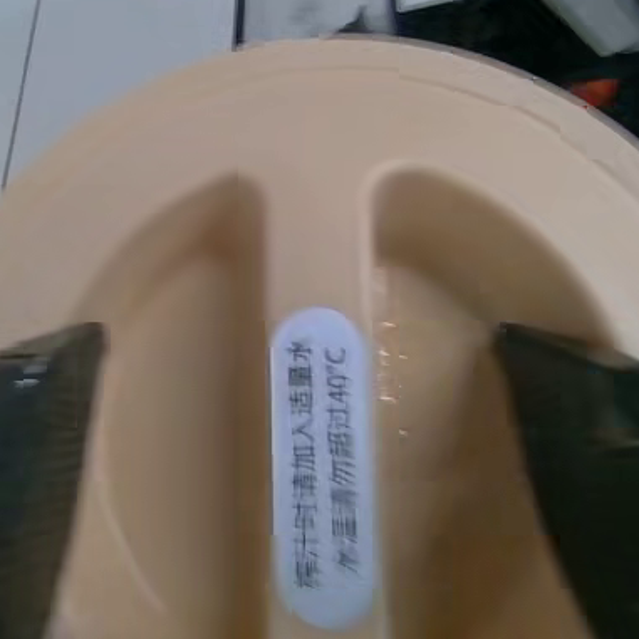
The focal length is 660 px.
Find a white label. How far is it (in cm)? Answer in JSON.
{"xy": [322, 443], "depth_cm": 8.1}
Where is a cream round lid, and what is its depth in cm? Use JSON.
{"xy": [351, 202], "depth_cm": 10.0}
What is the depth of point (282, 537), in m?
0.08
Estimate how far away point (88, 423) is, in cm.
10.1
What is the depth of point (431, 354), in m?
0.11
